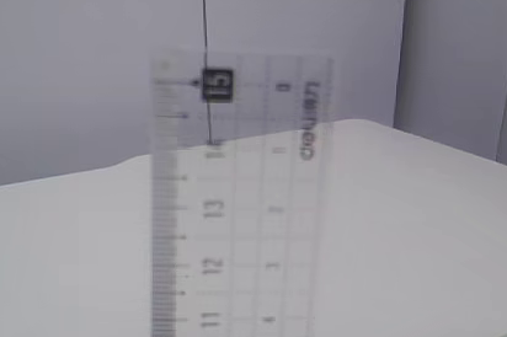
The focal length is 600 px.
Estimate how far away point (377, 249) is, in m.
0.581
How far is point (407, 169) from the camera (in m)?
0.782
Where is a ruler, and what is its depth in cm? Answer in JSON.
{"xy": [236, 186], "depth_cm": 10.5}
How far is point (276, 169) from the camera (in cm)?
10.5
